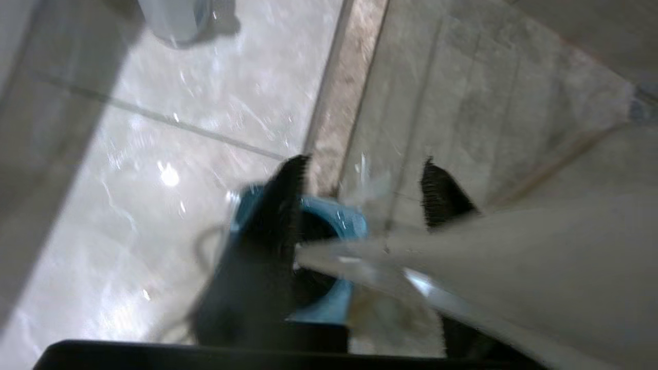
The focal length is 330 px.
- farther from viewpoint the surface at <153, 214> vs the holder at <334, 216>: The surface at <153, 214>
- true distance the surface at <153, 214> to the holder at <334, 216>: 23.5 cm
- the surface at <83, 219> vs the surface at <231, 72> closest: The surface at <83, 219>
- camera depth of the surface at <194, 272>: 38.9 cm
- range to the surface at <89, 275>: 35.2 cm
